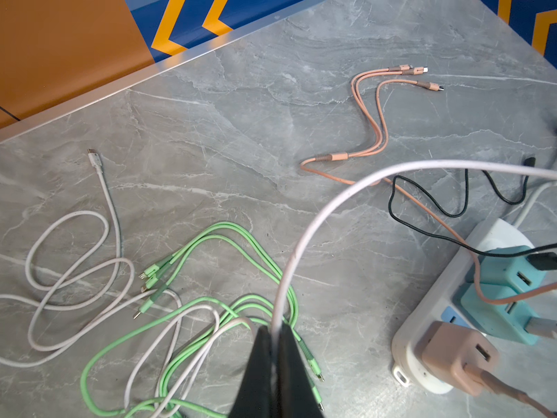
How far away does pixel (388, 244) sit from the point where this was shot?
11.0in.
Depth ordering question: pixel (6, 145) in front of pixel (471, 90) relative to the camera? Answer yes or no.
Yes.
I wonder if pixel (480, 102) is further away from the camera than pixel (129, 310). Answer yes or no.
Yes.
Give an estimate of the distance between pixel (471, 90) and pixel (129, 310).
20.9in.
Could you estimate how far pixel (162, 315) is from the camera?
9.7in.
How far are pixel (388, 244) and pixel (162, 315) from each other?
10.4in.
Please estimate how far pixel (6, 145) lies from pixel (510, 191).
25.5in.
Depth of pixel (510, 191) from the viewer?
12.1in.
